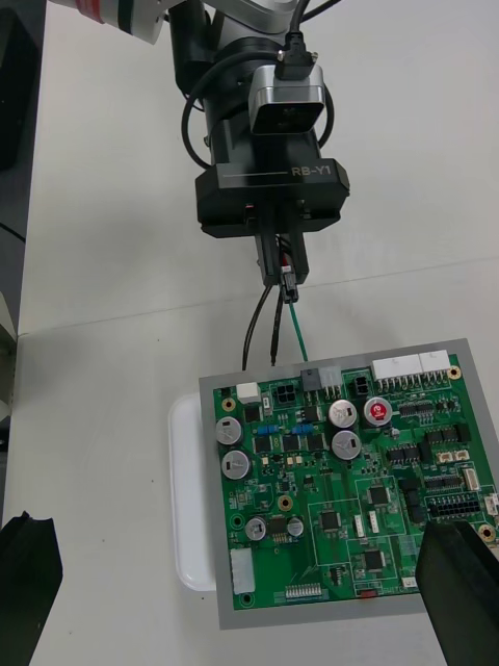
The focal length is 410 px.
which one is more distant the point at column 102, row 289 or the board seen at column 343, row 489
point at column 102, row 289
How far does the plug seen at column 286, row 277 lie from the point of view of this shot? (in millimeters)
298
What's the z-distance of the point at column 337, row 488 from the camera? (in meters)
0.264
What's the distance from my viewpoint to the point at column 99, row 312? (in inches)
19.7
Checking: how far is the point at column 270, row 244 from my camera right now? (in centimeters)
30.2
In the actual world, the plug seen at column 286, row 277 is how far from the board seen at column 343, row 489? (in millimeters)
150
